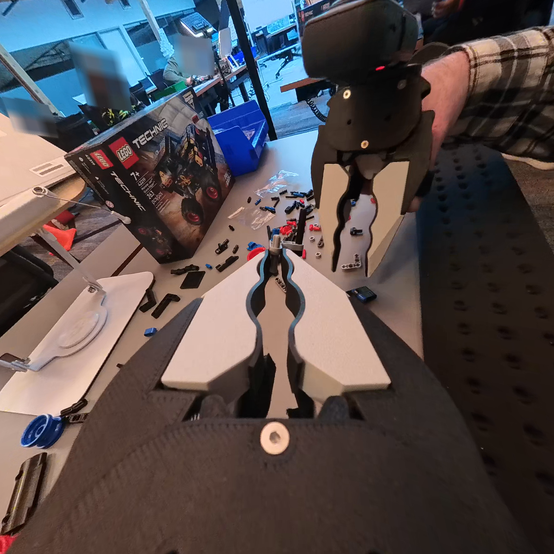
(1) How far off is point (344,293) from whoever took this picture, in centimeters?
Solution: Roughly 9.6 centimeters
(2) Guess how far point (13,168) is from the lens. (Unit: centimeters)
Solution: Roughly 27.5 centimeters
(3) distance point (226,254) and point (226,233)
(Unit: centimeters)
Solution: Roughly 6.1 centimeters
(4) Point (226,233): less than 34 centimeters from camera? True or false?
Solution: False
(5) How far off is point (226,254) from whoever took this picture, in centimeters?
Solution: Roughly 37.8 centimeters
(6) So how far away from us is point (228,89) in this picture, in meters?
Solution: Roughly 2.583 meters
